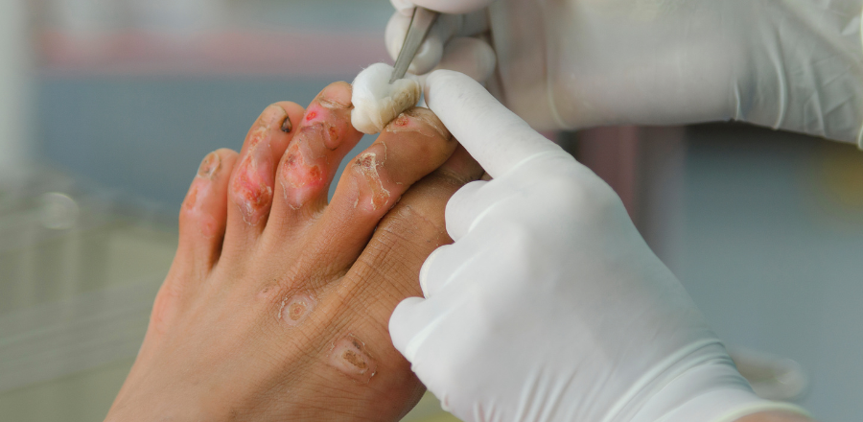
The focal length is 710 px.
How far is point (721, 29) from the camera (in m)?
0.29
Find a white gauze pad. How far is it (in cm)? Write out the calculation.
Position in the image: (381, 98)
Edge pixels: (351, 121), (411, 75)
Apparent size = sqrt((411 - 351)^2 + (121 - 75)^2) = 76 px
Physical size: about 2.5 cm
Depth = focal length * physical size / apparent size = 710 * 2.5 / 76 = 23.4 cm
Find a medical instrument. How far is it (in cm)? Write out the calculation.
Position in the image: (413, 40)
Edge pixels: (391, 82), (428, 10)
Apparent size = sqrt((428 - 391)^2 + (82 - 10)^2) = 81 px
Physical size: about 2.9 cm
Depth = focal length * physical size / apparent size = 710 * 2.9 / 81 = 25.4 cm
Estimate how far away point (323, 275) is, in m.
0.26
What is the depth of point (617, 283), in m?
0.19
